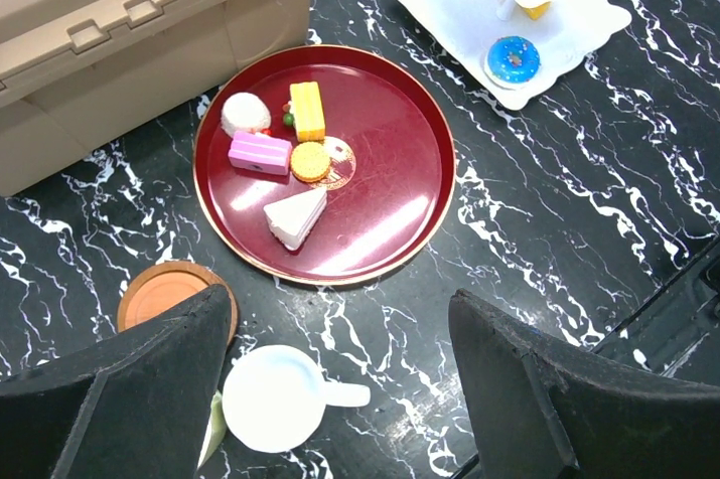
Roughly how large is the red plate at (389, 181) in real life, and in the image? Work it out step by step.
Actual size ≈ 30.1 cm
Edge pixels: (194, 150), (453, 179)
Apparent size = √((453 - 194)² + (179 - 150)²) = 261 px
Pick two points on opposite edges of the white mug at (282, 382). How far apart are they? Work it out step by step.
Actual size ≈ 8.3 cm
Edge pixels: (261, 347), (312, 432)
Apparent size = √((312 - 261)² + (432 - 347)²) = 99 px
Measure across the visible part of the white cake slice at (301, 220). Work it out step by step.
Actual size ≈ 4.5 cm
Edge pixels: (293, 195), (306, 235)
Apparent size = √((306 - 293)² + (235 - 195)²) = 42 px
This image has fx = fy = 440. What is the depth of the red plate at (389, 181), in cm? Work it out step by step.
Depth = focal length × actual size / apparent size = 440 × 30.1 / 261 = 50.7 cm
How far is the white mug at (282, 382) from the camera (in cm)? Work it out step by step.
Depth = focal length × actual size / apparent size = 440 × 8.3 / 99 = 36.9 cm
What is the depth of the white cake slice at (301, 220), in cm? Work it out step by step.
Depth = focal length × actual size / apparent size = 440 × 4.5 / 42 = 47.1 cm
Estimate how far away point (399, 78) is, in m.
0.545
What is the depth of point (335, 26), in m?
0.580
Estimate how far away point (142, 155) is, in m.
0.515
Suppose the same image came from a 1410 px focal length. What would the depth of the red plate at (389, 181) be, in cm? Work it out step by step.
Depth = focal length × actual size / apparent size = 1410 × 30.1 / 261 = 162.6 cm
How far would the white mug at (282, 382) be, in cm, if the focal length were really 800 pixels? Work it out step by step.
Depth = focal length × actual size / apparent size = 800 × 8.3 / 99 = 67.1 cm
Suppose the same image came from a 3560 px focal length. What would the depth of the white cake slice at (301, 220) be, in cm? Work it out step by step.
Depth = focal length × actual size / apparent size = 3560 × 4.5 / 42 = 381.4 cm
